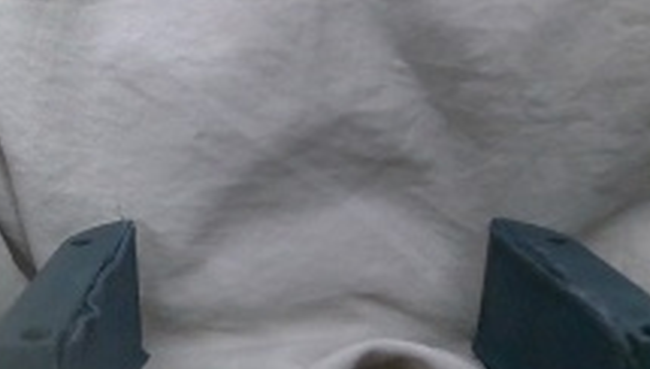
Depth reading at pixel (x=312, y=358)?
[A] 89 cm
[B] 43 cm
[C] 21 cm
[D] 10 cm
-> D
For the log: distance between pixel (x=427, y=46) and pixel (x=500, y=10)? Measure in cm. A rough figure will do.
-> 1 cm
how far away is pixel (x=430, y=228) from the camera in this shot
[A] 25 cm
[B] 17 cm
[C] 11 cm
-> C
